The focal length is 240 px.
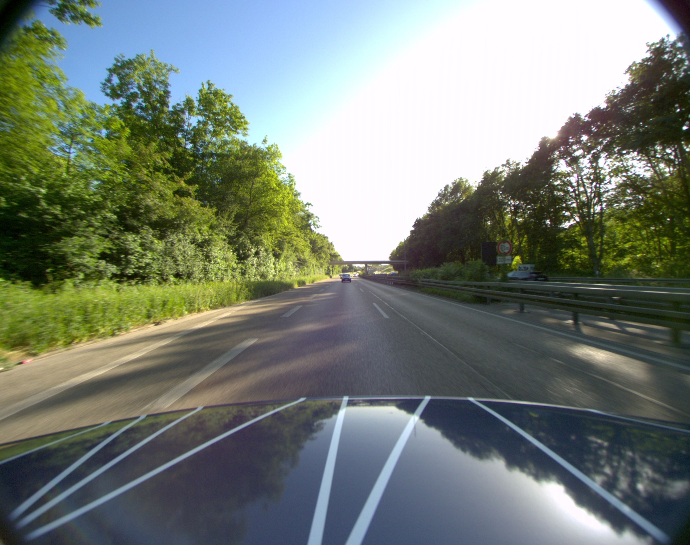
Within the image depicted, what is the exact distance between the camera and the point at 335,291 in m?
21.2

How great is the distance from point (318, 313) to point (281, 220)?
930 inches

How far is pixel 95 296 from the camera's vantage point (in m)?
7.75

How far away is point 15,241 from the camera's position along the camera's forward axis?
30.4 feet

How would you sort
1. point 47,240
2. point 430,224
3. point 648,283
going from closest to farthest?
point 47,240
point 648,283
point 430,224

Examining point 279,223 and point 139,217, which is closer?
point 139,217

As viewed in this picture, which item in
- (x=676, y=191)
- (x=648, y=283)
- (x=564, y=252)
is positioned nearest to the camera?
(x=648, y=283)

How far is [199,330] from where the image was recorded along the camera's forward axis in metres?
7.52

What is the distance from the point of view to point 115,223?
10.7 metres

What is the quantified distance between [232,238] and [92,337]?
17.1 meters

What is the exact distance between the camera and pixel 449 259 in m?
55.8

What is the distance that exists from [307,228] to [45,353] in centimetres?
4029

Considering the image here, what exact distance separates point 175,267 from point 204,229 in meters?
3.56

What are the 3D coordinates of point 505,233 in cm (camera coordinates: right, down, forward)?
(2518, -661, 3836)

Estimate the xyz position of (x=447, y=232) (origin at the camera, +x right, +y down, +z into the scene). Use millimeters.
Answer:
(17965, -7614, 43217)

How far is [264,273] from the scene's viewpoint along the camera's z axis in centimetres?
2524

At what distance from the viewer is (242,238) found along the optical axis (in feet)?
80.3

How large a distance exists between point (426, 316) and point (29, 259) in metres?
16.1

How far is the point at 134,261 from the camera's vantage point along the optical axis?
10772mm

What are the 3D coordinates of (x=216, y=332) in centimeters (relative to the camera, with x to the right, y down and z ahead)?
(-388, 171, 724)

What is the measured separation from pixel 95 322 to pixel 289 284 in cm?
1823

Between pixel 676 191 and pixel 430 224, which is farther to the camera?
pixel 430 224
